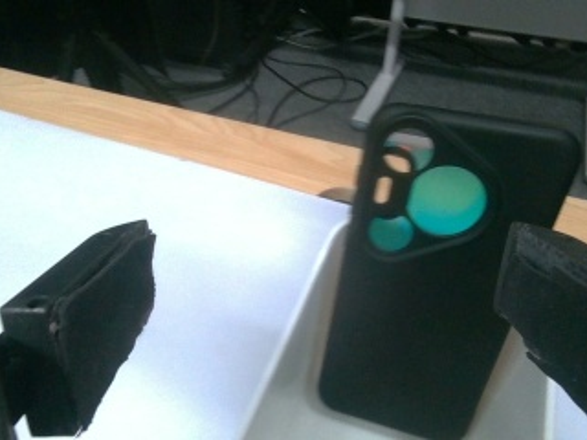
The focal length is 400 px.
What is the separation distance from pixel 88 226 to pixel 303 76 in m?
1.510

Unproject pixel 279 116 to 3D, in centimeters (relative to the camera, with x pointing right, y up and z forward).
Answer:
(-5.3, 39.2, 150.6)

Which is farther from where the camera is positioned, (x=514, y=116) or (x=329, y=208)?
(x=514, y=116)

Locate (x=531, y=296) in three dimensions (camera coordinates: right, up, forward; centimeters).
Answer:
(4.8, -1.5, 8.2)

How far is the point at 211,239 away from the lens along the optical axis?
1.019 feet

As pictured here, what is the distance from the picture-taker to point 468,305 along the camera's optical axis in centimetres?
17.5

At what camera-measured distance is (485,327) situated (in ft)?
0.580

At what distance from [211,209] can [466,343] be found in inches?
8.62

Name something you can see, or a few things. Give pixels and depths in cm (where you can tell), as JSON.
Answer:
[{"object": "phone case", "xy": [435, 275], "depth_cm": 17.3}, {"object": "bin", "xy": [299, 385]}]

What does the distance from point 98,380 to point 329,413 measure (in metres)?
0.178

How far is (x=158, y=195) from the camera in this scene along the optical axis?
0.344m

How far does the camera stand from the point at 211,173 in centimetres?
36.1

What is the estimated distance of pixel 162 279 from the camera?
0.940 feet

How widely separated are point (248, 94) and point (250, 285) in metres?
1.447

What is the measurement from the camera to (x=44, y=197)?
0.344 m

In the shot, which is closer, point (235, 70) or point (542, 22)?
point (542, 22)

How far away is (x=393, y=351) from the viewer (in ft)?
0.631

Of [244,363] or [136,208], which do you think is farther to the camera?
[136,208]
